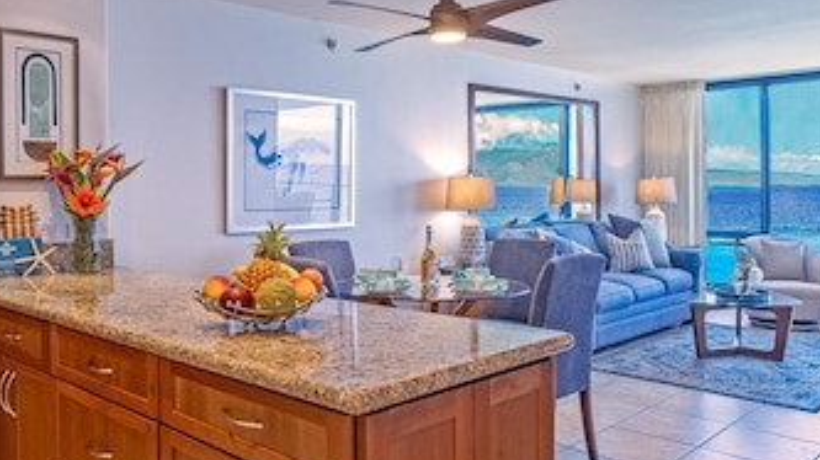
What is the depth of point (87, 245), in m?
3.37
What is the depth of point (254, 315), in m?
1.93
